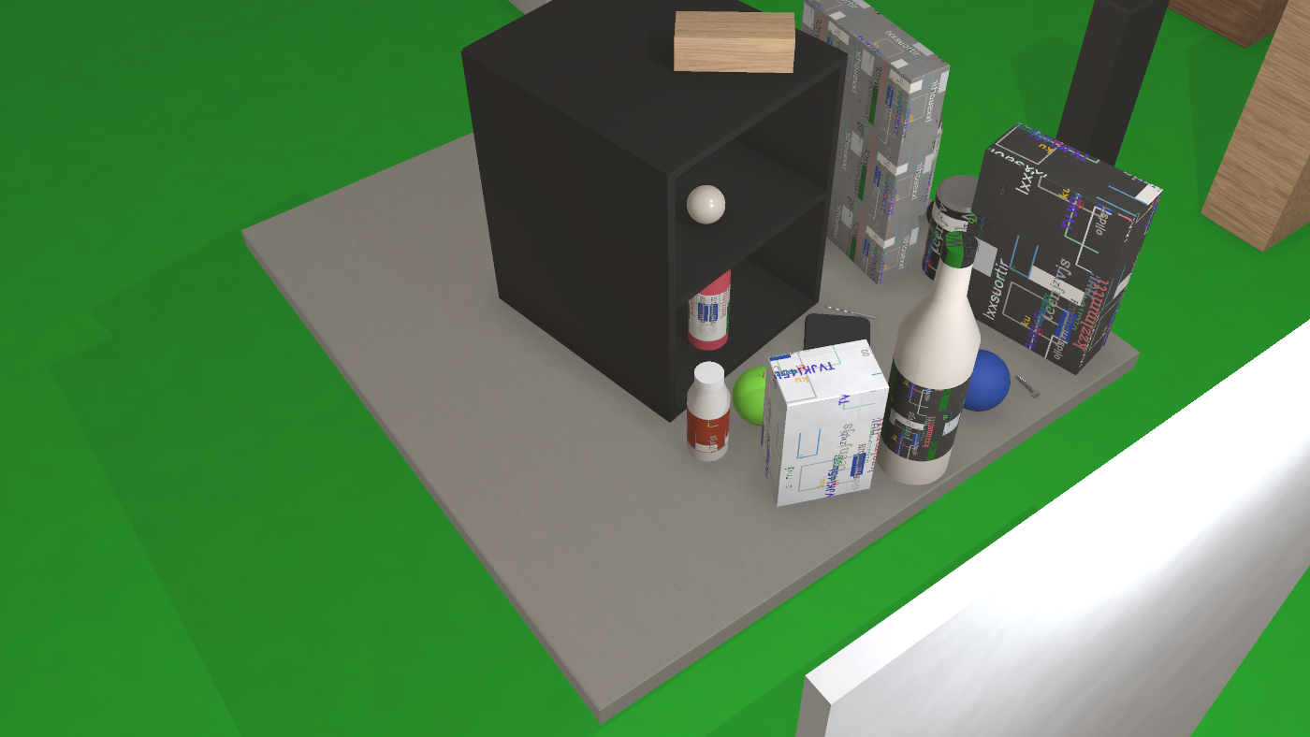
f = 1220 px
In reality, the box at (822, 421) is 0.12 m wide.
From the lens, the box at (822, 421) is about 1.15 m away.
